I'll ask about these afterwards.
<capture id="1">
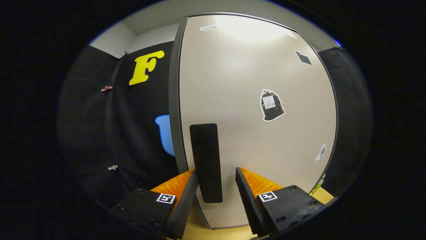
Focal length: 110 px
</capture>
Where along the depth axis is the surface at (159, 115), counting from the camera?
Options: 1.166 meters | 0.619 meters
0.619 meters
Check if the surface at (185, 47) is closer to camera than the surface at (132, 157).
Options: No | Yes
Yes
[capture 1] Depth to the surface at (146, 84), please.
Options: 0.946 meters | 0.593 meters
0.593 meters
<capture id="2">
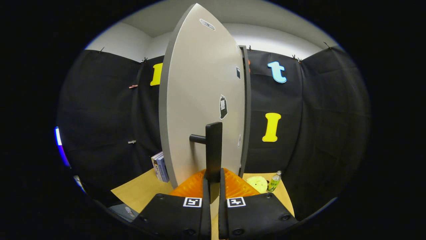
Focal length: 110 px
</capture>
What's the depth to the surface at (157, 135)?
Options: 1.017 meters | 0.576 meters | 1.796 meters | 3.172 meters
1.017 meters
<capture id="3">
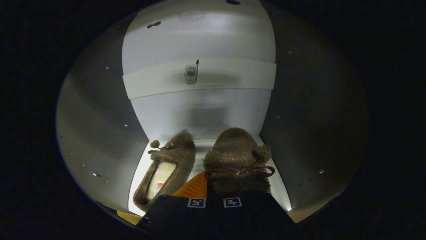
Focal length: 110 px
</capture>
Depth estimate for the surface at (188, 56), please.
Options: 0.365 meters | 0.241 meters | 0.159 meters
0.159 meters
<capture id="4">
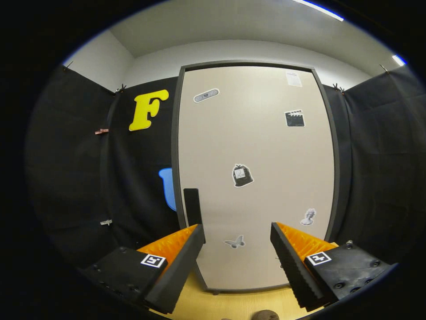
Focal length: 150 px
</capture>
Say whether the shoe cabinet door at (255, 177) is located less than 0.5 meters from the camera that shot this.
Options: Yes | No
Yes
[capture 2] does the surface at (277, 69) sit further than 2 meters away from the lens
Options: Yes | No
No
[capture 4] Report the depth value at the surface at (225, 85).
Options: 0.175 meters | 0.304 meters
0.304 meters
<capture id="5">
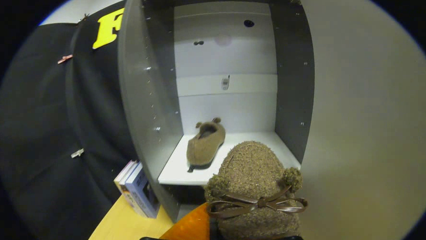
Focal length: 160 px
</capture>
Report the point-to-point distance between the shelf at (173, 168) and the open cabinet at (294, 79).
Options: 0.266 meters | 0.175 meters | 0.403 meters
0.403 meters
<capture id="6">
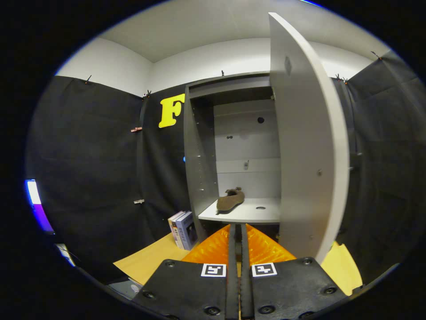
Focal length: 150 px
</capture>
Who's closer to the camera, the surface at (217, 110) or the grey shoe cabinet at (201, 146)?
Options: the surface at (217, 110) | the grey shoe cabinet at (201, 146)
the grey shoe cabinet at (201, 146)
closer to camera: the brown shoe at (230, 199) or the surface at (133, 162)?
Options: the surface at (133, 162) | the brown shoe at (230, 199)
the brown shoe at (230, 199)
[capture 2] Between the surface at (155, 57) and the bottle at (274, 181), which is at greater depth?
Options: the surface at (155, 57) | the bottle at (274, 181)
the surface at (155, 57)
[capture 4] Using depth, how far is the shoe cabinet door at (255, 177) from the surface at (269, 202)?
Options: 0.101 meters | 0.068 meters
0.068 meters
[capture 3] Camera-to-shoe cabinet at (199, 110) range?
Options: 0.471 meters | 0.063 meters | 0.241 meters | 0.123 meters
0.241 meters
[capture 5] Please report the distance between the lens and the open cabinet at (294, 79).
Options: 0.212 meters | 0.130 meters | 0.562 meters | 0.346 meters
0.346 meters
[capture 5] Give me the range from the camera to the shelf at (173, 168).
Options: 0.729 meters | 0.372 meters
0.372 meters
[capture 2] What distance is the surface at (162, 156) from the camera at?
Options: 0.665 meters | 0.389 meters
0.665 meters
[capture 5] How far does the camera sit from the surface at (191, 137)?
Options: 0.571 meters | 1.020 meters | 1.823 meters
0.571 meters
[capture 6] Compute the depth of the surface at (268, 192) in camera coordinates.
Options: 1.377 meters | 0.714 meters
0.714 meters
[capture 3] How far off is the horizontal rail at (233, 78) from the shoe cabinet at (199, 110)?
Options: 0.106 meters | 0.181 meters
0.106 meters
